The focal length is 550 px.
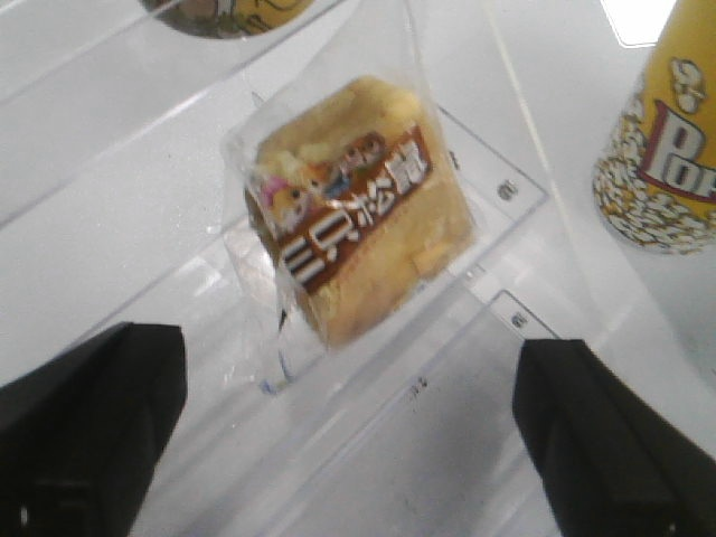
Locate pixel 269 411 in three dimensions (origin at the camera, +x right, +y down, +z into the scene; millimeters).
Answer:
(-50, 94, 308)

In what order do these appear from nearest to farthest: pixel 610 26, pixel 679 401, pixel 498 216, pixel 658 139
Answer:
pixel 658 139, pixel 679 401, pixel 498 216, pixel 610 26

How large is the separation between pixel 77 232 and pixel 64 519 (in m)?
0.332

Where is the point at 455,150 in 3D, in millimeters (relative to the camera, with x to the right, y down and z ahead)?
(69, -66, 391)

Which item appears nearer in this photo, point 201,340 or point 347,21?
point 201,340

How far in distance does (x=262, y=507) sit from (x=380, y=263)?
6.77 inches

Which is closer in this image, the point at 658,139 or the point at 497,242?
the point at 658,139

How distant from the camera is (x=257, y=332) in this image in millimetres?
330

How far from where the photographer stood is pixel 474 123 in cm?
40.1

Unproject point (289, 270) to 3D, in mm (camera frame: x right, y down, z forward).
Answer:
(-22, 8, 174)

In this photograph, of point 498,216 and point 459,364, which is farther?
point 498,216

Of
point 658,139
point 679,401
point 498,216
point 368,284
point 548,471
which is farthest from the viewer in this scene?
point 498,216

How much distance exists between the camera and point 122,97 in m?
0.411

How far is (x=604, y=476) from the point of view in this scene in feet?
0.237

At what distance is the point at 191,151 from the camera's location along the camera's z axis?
0.390m

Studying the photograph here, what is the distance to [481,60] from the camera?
0.428 metres

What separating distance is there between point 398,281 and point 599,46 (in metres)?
0.334

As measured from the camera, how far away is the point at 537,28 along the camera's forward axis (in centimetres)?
44.2

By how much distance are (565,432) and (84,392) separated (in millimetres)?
74

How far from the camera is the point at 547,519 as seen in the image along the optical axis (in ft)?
0.934

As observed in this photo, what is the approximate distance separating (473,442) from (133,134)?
0.307m

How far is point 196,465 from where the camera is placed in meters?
0.294

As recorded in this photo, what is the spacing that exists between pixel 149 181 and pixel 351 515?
0.814ft
